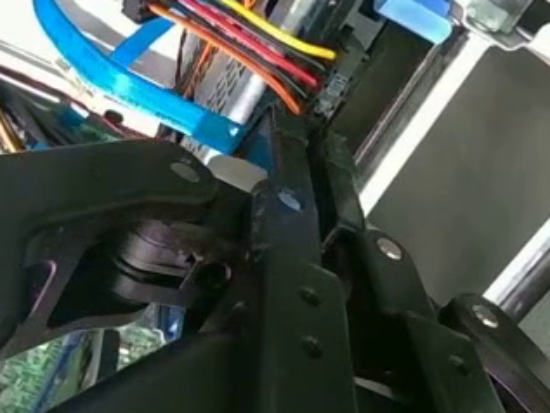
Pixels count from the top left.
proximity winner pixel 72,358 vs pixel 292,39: Pixel 292,39
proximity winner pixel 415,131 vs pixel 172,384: Pixel 172,384
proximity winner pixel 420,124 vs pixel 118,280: Pixel 118,280
